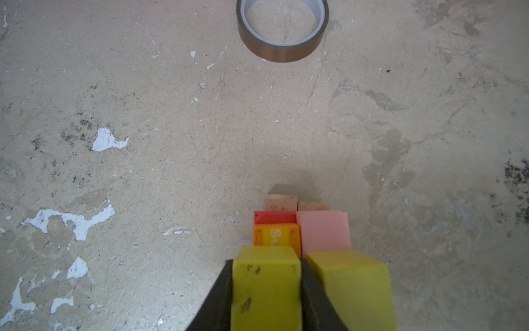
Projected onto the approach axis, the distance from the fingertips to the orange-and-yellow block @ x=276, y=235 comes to 2 centimeters.
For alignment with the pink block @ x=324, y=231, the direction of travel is right.
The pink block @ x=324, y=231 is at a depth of 11 centimeters.
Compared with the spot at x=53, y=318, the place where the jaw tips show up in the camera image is higher.
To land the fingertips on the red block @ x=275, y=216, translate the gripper 1 centimeter right, 0 centimeters up and 4 centimeters forward.
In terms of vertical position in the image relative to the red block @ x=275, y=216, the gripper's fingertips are further down.
